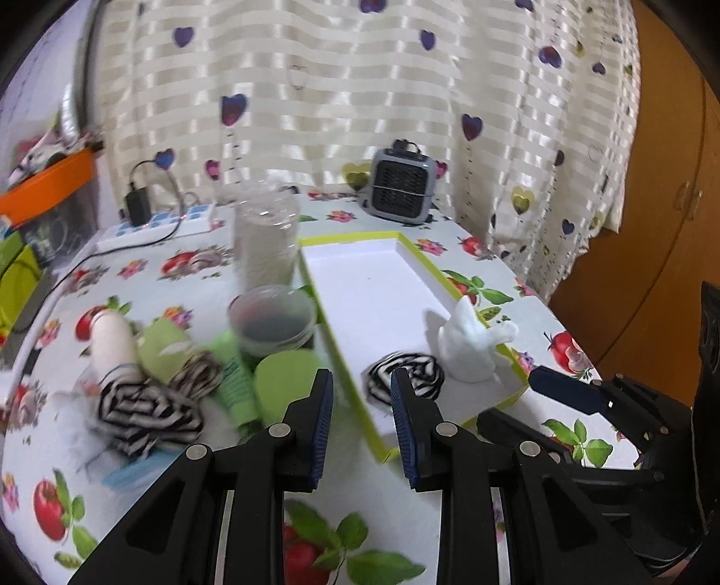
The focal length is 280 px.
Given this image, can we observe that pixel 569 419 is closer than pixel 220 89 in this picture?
Yes

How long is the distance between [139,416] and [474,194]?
707 millimetres

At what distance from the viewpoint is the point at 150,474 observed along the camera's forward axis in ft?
0.376

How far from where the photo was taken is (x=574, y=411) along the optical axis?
222 millimetres

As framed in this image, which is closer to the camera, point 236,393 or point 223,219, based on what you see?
point 236,393

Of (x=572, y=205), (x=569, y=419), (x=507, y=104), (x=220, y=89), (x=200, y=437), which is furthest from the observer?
(x=572, y=205)

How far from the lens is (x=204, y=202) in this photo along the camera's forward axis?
51.0cm

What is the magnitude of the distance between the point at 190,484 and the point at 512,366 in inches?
10.37

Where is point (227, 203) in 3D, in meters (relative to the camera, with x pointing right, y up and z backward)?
(-0.286, 0.222, -0.521)

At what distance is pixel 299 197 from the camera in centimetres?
56.1

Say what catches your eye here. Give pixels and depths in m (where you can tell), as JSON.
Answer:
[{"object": "power strip", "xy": [149, 230], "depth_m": 0.376}, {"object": "lidded plastic tub", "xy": [272, 320], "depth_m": 0.207}, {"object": "grey heater", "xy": [401, 191], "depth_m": 0.461}, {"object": "tall clear jar", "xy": [266, 243]}, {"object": "wooden cabinet", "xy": [653, 252]}, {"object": "white sock roll", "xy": [470, 347], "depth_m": 0.224}]

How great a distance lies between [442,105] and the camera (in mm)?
488

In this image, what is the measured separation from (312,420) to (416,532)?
0.479 ft

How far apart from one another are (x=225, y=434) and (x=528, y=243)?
1029 millimetres

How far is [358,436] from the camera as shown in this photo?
202 mm

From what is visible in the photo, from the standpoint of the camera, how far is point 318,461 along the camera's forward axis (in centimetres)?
7.5

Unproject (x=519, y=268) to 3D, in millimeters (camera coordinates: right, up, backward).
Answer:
(589, 138, -897)

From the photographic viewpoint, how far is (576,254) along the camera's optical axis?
716 millimetres
